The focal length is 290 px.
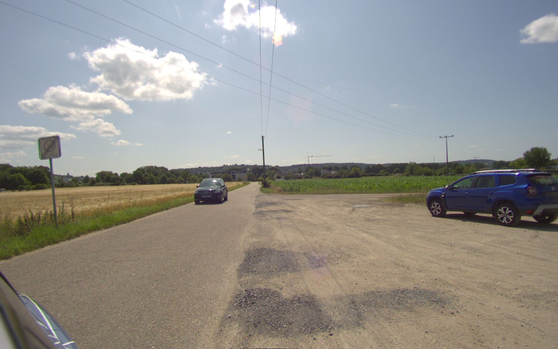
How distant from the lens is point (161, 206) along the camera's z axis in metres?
15.9

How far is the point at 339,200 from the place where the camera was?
62.7ft

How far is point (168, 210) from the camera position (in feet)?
50.4

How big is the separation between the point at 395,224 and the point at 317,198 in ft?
40.3

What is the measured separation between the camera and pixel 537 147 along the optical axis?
73354mm

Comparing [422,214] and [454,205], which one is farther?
[422,214]

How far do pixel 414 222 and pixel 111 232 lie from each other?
9.53 meters

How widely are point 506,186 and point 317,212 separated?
6.92 metres

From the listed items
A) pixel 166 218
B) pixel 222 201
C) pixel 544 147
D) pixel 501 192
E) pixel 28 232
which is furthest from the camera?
pixel 544 147

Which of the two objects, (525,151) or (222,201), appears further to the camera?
(525,151)

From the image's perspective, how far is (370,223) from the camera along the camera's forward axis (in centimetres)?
959

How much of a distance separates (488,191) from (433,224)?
7.32ft

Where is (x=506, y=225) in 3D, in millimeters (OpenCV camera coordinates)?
(6808, 1473, 8518)

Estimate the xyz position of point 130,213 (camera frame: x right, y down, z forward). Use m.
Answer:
(-5.97, 1.60, 12.05)

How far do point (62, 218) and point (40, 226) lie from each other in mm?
1438

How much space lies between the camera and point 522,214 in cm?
839

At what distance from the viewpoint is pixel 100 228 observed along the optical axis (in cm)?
908

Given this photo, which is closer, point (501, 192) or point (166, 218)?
point (501, 192)

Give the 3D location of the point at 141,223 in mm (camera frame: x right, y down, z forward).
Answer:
(-4913, 1791, 10731)

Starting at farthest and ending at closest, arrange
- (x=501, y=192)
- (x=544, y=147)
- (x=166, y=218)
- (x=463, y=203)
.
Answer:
(x=544, y=147)
(x=166, y=218)
(x=463, y=203)
(x=501, y=192)

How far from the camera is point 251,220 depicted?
1123 cm

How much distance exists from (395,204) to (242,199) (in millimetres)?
11212

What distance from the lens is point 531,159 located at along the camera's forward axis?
75003mm
